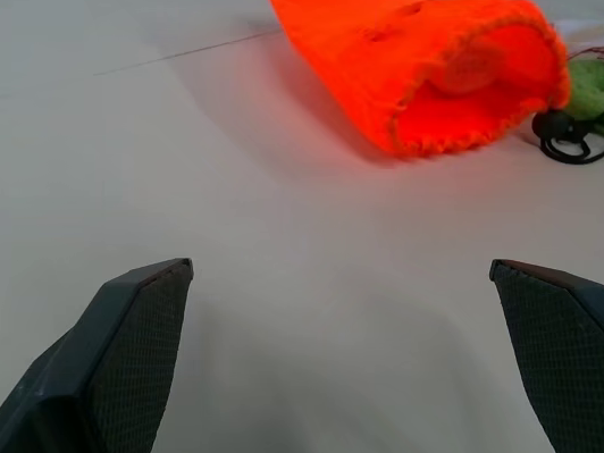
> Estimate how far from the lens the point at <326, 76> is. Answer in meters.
Its depth is about 0.213 meters.
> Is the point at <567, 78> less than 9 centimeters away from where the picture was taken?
no
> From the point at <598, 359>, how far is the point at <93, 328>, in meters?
Approximately 0.075 meters.
